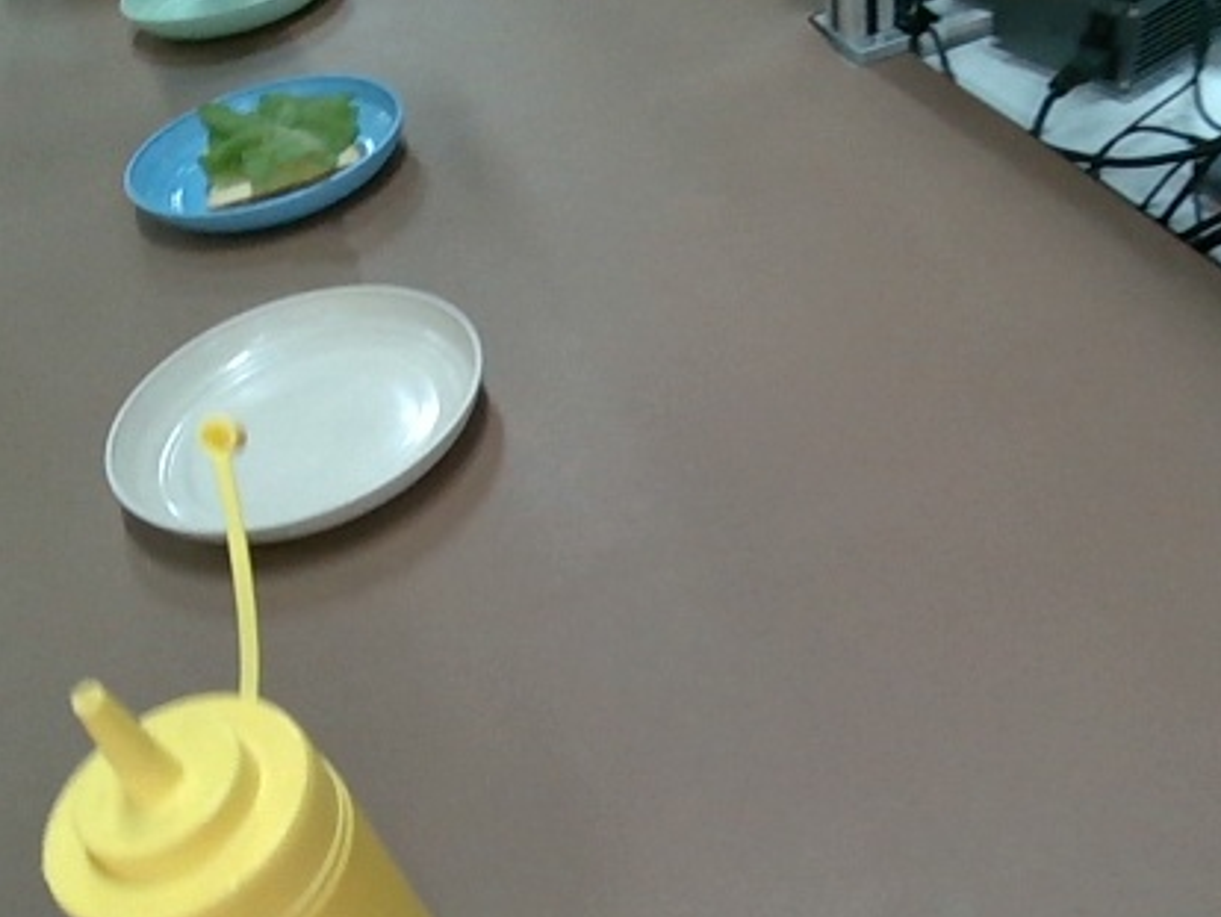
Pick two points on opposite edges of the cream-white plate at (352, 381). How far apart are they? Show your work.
Physical size ~ 19.9 cm
Edges: (111, 478), (483, 354)
Size in the image = sqrt((483 - 111)**2 + (478 - 354)**2) = 392 px
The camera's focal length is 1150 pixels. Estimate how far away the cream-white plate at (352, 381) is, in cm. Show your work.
Depth = focal length * physical size / size in the image = 1150 * 19.9 / 392 = 58.4 cm
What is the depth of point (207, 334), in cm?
64.4
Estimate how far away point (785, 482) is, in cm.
53.1
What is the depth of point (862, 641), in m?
0.464
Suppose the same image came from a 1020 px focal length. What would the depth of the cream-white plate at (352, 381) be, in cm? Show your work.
Depth = focal length * physical size / size in the image = 1020 * 19.9 / 392 = 51.8 cm
